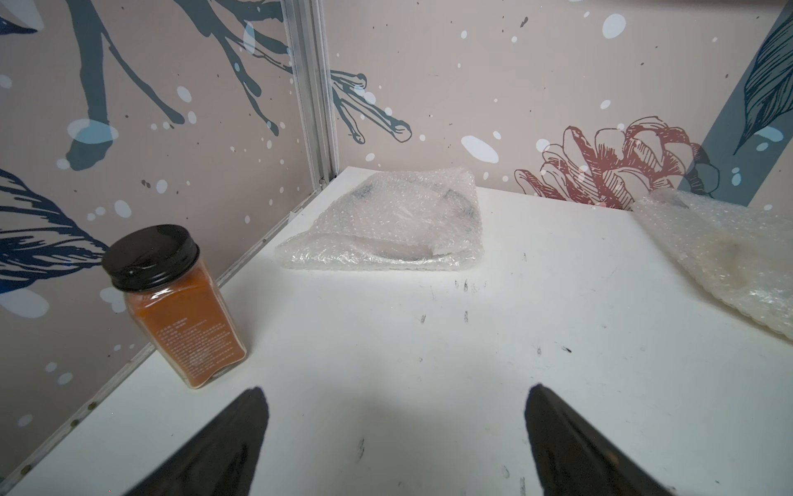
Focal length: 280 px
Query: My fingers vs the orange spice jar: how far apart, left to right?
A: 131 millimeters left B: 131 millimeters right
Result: A
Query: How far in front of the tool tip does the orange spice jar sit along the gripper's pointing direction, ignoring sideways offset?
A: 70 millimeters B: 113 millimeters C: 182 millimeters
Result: A
